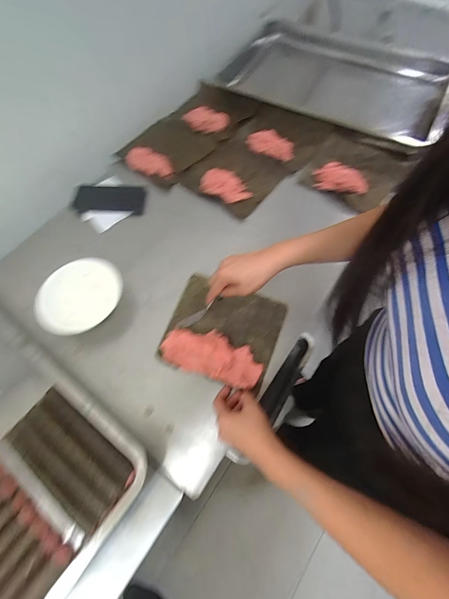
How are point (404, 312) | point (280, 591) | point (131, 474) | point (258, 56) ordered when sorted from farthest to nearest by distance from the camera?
point (280, 591)
point (258, 56)
point (131, 474)
point (404, 312)

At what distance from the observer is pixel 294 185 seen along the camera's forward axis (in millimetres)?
663

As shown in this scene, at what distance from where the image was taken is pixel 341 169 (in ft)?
2.098

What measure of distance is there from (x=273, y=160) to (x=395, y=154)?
288mm

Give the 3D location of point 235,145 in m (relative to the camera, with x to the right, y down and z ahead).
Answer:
(0.029, -0.387, 0.720)

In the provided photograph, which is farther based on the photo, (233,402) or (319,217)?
(319,217)

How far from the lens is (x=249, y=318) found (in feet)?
1.756

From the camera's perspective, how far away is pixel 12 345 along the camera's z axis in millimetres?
490

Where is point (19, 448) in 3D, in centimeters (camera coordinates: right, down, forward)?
(-31.1, 22.5, 43.2)

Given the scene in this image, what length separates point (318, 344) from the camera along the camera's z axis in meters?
0.811

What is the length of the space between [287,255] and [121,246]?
35.7 centimetres

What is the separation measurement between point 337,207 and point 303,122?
0.254 m

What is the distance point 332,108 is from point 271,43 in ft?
1.009

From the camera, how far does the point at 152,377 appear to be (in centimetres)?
48.3

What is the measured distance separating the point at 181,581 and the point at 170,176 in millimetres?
1280

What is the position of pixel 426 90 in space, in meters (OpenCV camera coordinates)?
(0.541, -0.560, 0.765)

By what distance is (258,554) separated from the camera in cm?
99.8

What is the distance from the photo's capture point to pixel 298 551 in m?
0.985

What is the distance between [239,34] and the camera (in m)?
0.838

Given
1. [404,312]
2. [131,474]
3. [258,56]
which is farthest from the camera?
[258,56]

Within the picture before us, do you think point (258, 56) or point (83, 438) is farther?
point (258, 56)

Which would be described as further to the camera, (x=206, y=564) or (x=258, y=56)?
(x=206, y=564)

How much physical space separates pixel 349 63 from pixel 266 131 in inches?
17.65
